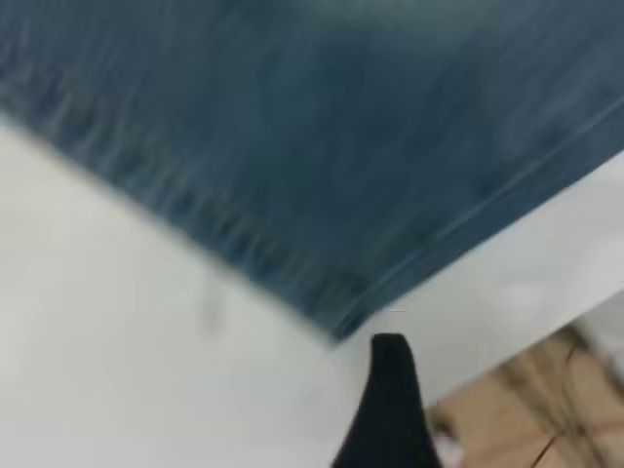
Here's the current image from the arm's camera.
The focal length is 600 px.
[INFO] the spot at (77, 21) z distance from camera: 0.15 m.
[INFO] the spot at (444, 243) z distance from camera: 0.17 m.
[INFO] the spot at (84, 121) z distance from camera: 0.16 m.
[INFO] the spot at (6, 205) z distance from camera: 0.16 m.
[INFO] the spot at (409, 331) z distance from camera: 0.18 m.
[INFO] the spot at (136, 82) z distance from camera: 0.15 m.
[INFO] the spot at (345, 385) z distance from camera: 0.19 m.
